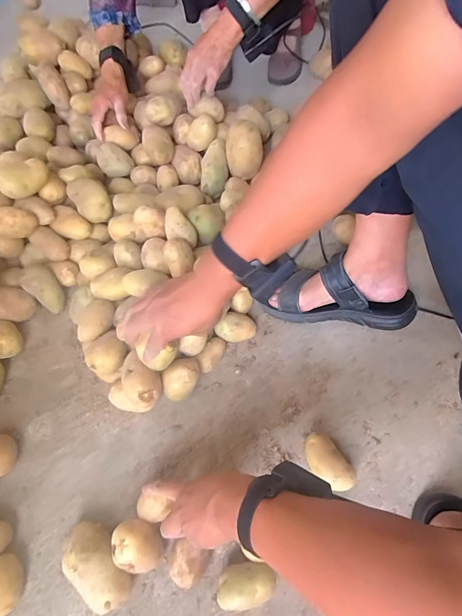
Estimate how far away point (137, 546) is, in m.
0.440
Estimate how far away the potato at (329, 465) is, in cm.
51.5
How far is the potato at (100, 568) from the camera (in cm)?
46.5
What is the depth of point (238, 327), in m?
0.594
